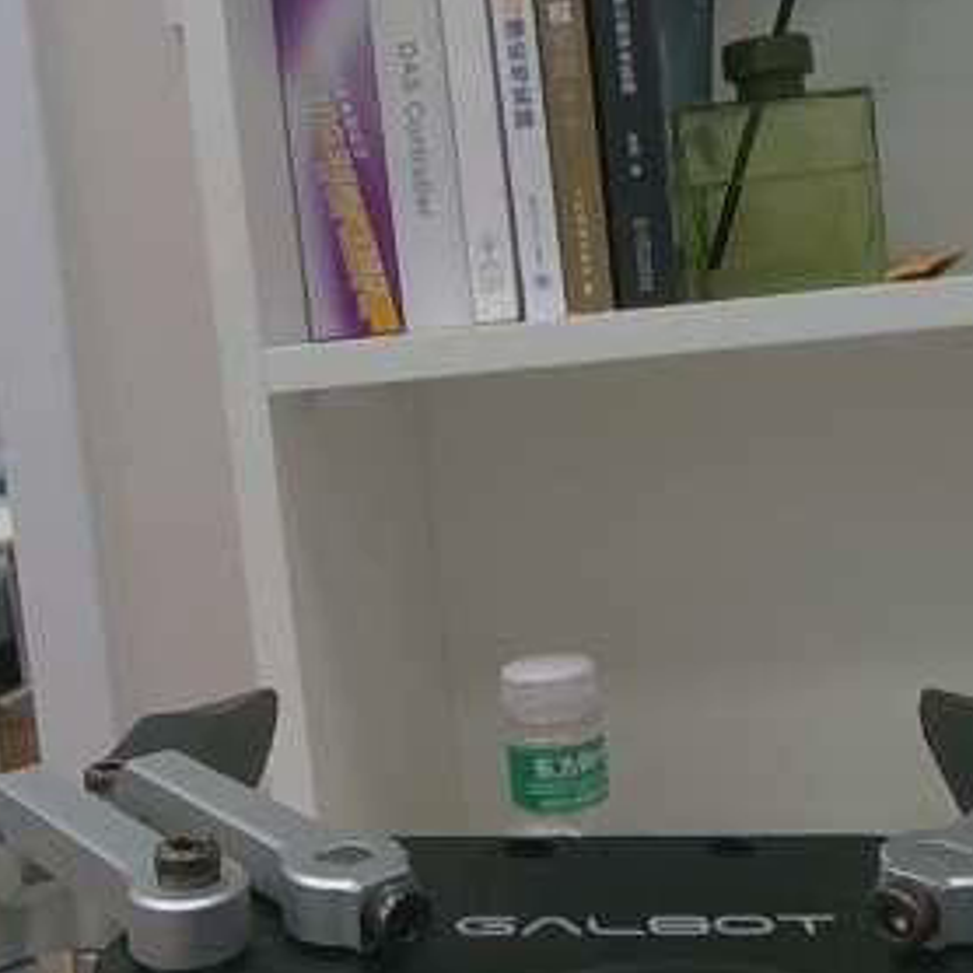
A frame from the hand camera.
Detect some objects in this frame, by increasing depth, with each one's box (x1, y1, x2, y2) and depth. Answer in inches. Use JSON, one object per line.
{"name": "white plastic bottle", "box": [500, 654, 609, 836], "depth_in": 21.8}
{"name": "green glass bottle", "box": [676, 32, 886, 298], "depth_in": 24.2}

